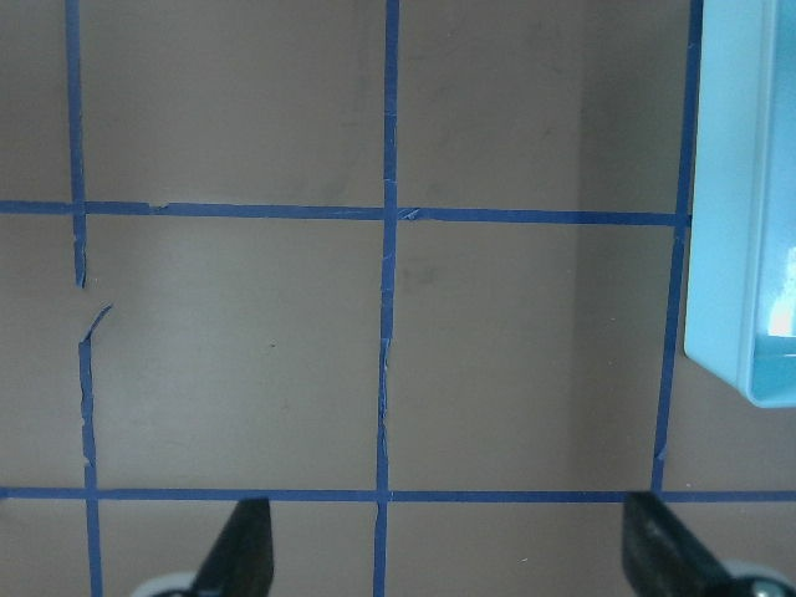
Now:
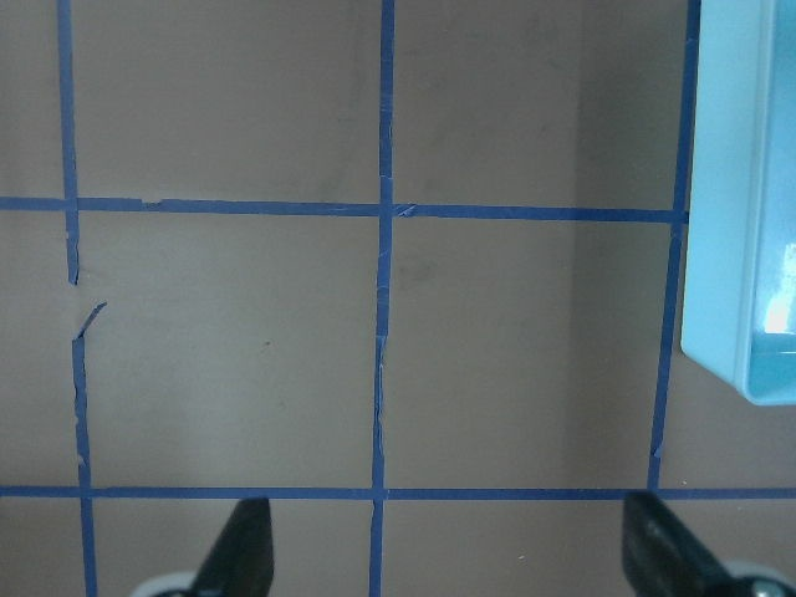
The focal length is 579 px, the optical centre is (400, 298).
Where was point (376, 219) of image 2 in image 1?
[380, 222]
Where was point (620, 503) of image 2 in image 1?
[620, 504]
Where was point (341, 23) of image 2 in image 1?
[346, 28]
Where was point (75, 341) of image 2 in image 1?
[81, 344]
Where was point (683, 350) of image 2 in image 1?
[686, 352]
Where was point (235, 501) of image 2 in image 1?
[235, 502]
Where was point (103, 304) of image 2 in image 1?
[110, 306]
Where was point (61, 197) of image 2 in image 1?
[69, 200]
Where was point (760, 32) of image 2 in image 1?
[762, 37]
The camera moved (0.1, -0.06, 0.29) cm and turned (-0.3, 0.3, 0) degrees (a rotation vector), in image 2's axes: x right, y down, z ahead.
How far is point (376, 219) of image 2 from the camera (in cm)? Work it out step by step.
Same point in image 1: (380, 222)
Lens distortion: small
Corrected for the turn = (380, 222) rotated by (0.3, -0.3, 0) degrees = (377, 219)
Disparity in x = 377 - 376 = 1 px, too small to triangulate
Depth by eye ≈ 46.1 cm
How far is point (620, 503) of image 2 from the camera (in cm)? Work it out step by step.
Same point in image 1: (620, 504)
Lens distortion: small
Corrected for the turn = (620, 504) rotated by (0.3, -0.3, 0) degrees = (616, 500)
Disparity in x = 616 - 620 = -4 px, too small to triangulate
Depth by eye ≈ 50.4 cm
